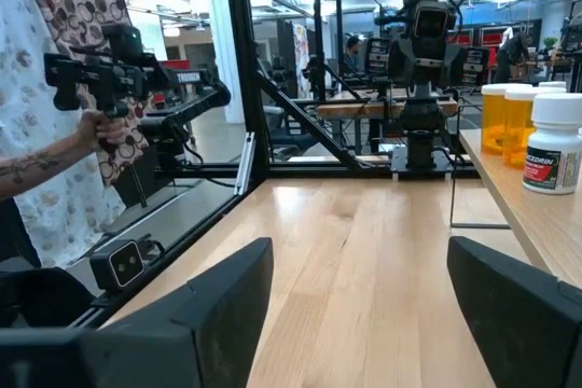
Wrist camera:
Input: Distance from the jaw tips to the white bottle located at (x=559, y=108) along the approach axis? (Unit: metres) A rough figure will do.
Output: Around 0.14 metres to go.
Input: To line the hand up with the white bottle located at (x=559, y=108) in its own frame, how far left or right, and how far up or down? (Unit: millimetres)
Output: Move the gripper 135 millimetres right and 29 millimetres up.
